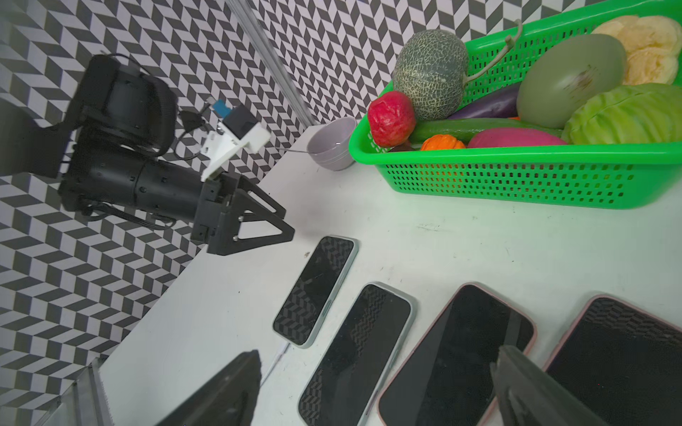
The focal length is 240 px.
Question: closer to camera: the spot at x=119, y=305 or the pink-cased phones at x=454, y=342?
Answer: the pink-cased phones at x=454, y=342

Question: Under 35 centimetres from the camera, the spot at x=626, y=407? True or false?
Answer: true

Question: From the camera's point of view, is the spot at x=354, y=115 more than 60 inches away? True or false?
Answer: false

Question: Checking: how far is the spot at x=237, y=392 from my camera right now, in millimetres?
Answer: 78 millimetres

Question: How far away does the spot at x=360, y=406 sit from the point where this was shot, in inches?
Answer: 8.6 inches

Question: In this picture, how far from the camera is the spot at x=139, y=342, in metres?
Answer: 0.444 metres

